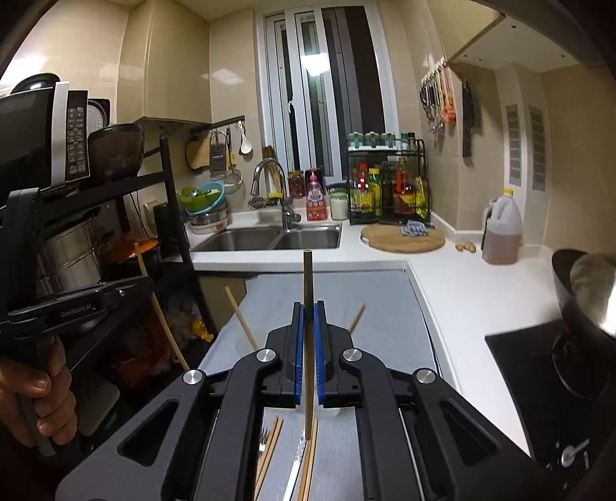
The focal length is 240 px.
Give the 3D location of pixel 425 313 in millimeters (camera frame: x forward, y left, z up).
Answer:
(493, -276, -142)

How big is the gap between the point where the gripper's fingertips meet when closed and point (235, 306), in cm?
22.2

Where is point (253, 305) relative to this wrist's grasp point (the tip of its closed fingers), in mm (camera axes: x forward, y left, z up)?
(526, 158, -116)

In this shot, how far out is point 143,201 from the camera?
0.95 meters

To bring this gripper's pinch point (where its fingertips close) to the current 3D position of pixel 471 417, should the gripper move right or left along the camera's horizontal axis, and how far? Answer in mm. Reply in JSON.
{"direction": "right", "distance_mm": 47}

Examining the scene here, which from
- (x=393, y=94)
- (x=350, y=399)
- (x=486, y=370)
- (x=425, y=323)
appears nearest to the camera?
(x=350, y=399)

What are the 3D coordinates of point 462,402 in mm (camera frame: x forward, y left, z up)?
(50, -48, -46)

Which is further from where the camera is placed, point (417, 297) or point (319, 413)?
point (417, 297)

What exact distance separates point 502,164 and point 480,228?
0.881ft

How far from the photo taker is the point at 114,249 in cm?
61.4

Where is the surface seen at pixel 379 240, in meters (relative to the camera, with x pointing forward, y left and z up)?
(0.853, -0.267, 0.044)

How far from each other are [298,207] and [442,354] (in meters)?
1.09

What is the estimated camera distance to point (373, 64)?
99.1 centimetres

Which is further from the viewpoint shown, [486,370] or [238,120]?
[238,120]

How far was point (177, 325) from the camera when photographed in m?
0.87

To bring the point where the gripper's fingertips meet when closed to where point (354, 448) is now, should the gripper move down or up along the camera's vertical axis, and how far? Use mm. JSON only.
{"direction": "down", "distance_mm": 256}

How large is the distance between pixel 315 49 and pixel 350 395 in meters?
1.58

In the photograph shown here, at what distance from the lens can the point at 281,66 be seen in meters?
1.12

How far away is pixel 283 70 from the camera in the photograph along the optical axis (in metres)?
1.13

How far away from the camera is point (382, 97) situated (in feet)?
3.50

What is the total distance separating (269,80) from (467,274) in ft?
4.74

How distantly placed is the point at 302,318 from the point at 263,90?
1467 millimetres

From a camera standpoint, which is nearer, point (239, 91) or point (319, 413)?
point (319, 413)

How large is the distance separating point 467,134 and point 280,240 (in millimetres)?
910

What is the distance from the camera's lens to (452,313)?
0.44 m

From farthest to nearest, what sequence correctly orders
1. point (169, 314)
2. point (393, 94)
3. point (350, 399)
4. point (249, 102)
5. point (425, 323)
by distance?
point (249, 102), point (393, 94), point (169, 314), point (425, 323), point (350, 399)

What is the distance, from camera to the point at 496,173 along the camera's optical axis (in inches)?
24.74
